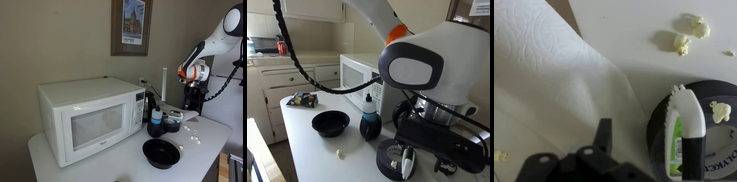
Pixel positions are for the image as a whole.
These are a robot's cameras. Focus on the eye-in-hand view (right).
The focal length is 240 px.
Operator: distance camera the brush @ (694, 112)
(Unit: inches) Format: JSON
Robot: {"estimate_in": 7.9}
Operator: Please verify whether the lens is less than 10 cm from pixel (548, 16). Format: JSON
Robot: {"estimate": false}
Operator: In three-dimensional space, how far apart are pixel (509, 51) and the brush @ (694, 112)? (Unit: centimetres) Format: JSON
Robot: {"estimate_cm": 18.1}
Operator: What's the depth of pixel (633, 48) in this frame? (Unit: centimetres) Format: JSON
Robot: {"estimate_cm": 28.3}
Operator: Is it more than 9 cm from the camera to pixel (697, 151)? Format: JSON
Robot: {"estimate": true}
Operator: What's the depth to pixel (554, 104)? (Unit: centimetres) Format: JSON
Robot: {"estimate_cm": 29.1}
